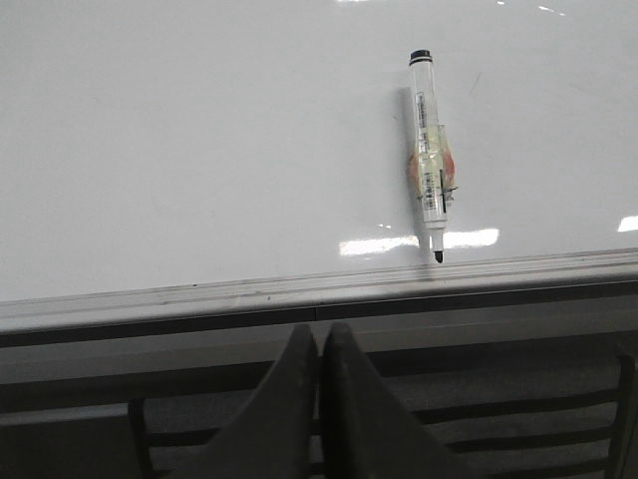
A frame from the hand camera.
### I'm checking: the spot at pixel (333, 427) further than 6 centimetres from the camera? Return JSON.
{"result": true}

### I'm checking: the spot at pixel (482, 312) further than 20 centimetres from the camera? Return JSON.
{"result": true}

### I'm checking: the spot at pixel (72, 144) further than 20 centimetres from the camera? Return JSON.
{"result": true}

